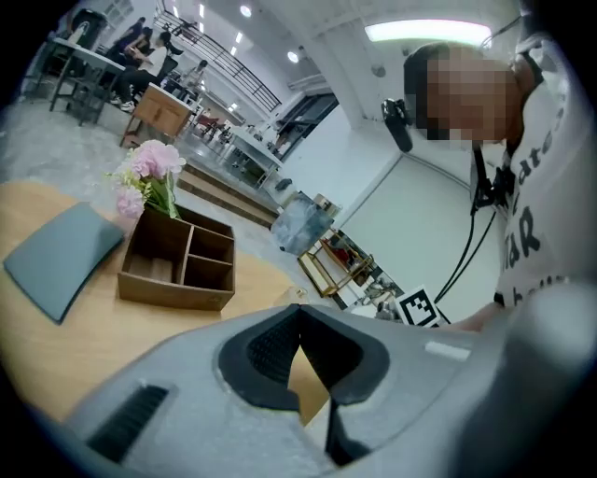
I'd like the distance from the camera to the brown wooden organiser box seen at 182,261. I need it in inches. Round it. 8 in
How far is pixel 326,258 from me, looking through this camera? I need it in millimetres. 2112 mm
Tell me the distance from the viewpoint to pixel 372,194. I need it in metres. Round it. 2.17 m
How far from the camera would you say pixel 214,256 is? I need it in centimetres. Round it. 29 cm
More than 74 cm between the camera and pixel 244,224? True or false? true
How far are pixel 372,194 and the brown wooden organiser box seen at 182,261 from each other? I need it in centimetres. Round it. 255 cm
